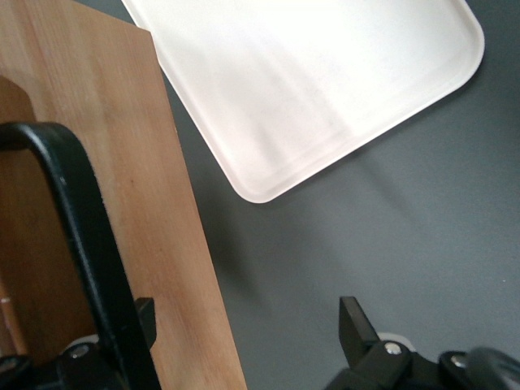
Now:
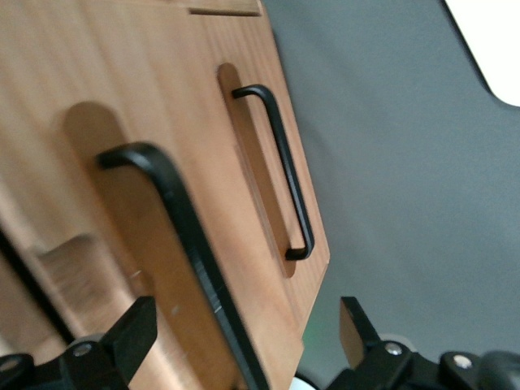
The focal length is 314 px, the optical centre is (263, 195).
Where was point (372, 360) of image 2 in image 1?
on the gripper
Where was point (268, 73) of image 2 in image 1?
hidden
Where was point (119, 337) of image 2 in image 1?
on the gripper
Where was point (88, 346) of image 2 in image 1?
on the gripper
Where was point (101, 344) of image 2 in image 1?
on the gripper
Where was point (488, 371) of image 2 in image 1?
on the gripper
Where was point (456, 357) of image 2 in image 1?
on the gripper
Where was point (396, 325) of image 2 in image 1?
out of view
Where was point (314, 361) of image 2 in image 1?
out of view
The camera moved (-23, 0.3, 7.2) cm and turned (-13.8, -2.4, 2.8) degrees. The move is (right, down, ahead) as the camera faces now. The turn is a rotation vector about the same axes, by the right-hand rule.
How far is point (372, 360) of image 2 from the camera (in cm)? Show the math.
Same point in image 1: it moves with the camera, so can't triangulate
Depth ≈ 8.9 cm
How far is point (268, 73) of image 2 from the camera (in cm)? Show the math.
Same point in image 1: hidden, so can't triangulate
Depth ≈ 32.3 cm
